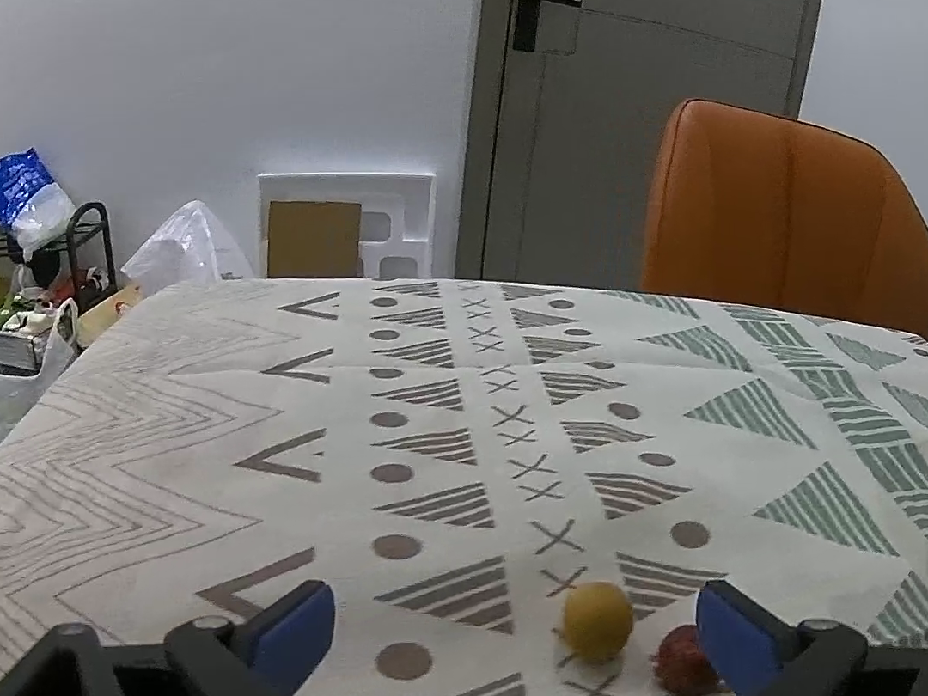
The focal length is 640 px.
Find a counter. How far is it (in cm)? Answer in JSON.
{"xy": [182, 466], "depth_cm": 26.5}
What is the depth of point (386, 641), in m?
0.208
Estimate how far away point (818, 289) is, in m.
0.771
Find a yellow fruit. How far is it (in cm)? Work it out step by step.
Position in the image: (596, 622)
Opposite edges: (561, 615), (632, 631)
Apparent span = √((632 − 561)² + (631 − 615)²) = 73 px
True span ≈ 2.5 cm
Distance from the camera = focal length × true span ÷ apparent span = 640 × 2.5 ÷ 73 = 21.9 cm
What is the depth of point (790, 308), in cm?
78.1
